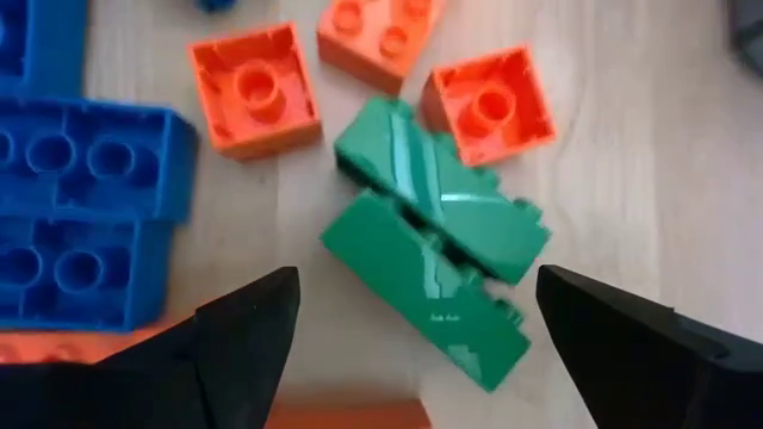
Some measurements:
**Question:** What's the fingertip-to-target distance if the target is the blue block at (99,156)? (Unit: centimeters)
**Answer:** ~9.7 cm.

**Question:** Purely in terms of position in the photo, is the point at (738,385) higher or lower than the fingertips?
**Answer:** Lower.

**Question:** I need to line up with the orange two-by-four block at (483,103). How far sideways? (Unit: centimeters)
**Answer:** Right: 2.1 cm.

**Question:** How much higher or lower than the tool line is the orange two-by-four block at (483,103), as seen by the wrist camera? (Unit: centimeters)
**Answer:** Up: 4.7 cm.

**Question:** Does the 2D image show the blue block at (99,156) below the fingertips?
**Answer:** No.

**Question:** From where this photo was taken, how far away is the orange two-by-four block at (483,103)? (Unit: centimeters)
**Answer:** ~12.2 cm.

